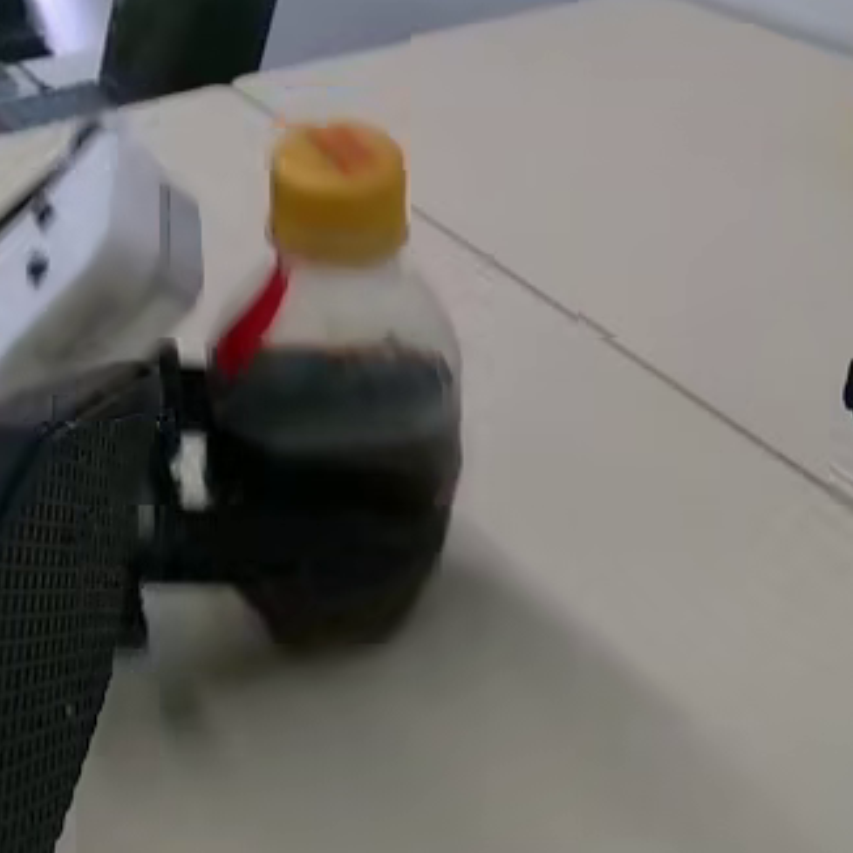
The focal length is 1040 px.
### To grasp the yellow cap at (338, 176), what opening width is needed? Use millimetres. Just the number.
29

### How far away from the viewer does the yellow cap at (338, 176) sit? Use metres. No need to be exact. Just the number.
0.23

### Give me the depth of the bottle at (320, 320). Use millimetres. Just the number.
238

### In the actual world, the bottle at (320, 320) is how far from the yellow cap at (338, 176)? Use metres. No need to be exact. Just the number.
0.03

